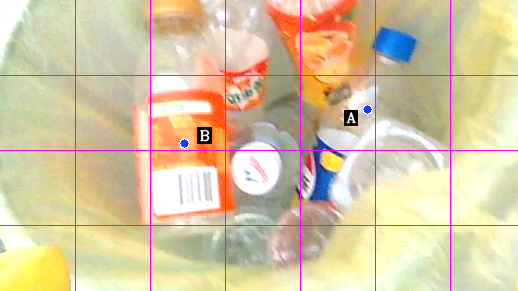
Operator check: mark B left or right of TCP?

Left

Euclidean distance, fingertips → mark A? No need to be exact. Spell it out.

Twenty-five centimetres

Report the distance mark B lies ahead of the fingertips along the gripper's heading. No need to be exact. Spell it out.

Sixteen centimetres

